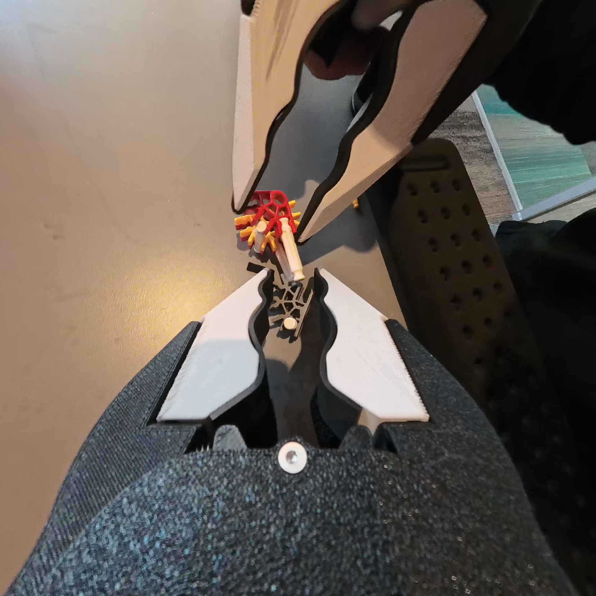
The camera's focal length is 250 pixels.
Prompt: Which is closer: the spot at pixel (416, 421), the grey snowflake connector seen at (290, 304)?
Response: the spot at pixel (416, 421)

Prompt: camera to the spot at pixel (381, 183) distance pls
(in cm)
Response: 18.0 centimetres

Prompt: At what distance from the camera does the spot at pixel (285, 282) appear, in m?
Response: 0.144 metres

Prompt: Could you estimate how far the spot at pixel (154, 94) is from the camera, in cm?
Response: 15.8 centimetres

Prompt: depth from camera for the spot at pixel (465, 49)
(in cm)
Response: 8.9 centimetres

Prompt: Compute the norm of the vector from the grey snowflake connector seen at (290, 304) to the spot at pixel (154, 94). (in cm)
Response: 15.9 centimetres

